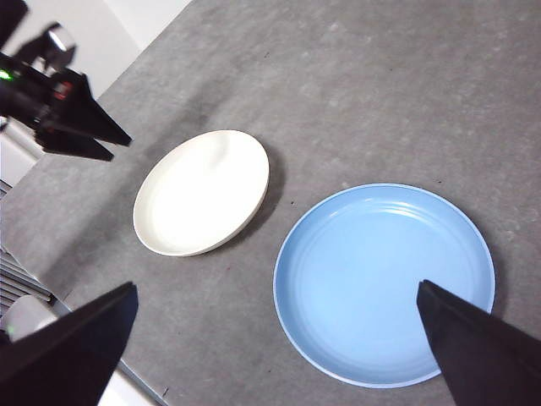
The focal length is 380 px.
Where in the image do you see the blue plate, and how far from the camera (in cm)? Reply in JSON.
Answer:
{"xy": [380, 279], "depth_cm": 36.9}

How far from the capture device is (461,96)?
1.511 feet

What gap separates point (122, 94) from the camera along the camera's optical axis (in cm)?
76.6

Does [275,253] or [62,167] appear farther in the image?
[62,167]

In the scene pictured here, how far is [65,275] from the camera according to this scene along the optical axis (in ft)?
1.773

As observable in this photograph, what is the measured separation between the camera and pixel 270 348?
37.8 cm

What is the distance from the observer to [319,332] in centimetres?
35.9

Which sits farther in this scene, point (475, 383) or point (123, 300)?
point (123, 300)

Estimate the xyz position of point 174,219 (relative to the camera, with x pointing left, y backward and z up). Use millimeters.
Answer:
(139, -515, -24)

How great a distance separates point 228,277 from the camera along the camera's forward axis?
1.442ft

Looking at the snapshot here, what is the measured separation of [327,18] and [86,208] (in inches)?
19.98

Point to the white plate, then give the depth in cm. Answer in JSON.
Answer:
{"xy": [200, 192], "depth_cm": 52.6}

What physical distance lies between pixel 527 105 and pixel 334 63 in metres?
0.268

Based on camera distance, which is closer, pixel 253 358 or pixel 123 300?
pixel 123 300

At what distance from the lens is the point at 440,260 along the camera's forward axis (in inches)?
14.13

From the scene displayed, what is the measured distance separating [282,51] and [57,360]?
0.637 metres

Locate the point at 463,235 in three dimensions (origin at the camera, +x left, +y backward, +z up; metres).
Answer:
(-0.171, -0.352, -0.031)

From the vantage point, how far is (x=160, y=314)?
17.63 inches

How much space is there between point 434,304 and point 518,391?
0.033m
